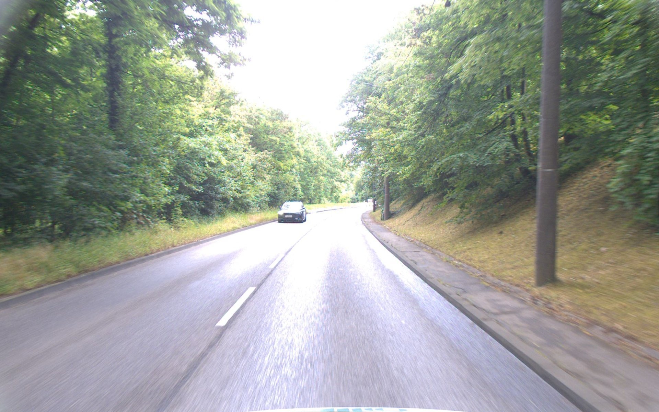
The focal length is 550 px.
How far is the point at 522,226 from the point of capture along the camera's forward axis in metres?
14.6

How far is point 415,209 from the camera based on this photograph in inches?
1325

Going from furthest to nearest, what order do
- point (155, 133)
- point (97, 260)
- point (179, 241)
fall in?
point (155, 133)
point (179, 241)
point (97, 260)

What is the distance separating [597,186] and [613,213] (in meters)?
2.88

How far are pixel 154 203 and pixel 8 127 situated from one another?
8426mm

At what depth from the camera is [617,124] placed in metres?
12.3

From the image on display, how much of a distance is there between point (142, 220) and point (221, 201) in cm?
1274

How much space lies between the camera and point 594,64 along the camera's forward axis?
11.7 m

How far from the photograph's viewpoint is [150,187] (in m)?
20.0

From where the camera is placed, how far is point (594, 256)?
31.2ft

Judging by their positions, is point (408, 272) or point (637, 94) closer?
point (637, 94)

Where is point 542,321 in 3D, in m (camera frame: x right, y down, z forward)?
(2.50, 1.36, 6.69)

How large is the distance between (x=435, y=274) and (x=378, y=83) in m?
28.6

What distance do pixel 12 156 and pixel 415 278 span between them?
8.73 m

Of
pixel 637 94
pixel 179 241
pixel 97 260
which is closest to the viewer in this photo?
pixel 637 94

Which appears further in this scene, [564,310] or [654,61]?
[654,61]

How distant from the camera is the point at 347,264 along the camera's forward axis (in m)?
13.8

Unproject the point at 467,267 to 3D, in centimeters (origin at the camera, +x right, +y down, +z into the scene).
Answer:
(296, 138, 1237)

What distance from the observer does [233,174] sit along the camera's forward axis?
32.3m

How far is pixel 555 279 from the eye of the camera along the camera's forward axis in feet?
28.9

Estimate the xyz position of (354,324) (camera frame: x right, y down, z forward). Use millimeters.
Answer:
(241, 1470, 7035)

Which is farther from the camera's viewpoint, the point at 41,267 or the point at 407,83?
the point at 407,83

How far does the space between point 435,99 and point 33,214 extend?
12010 mm
